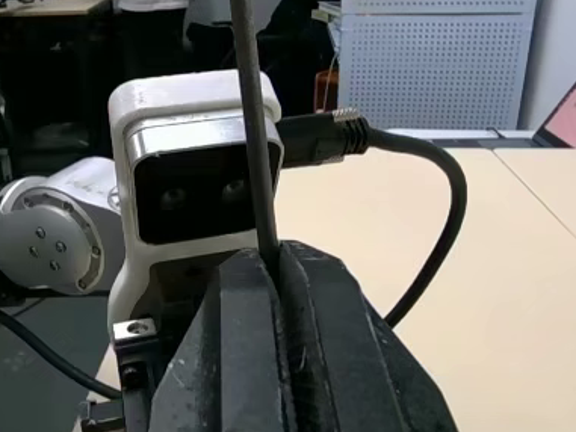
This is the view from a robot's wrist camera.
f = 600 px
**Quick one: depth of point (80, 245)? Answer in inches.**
Estimated at 10.2 inches.

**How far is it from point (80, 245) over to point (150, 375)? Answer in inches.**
Roughly 4.4 inches.

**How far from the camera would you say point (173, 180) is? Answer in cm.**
Somewhere near 15.3 centimeters.

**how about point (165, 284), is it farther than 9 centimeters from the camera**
Yes

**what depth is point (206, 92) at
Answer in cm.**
Maybe 15.8 centimeters.

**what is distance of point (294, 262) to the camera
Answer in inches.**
Estimated at 3.5 inches.

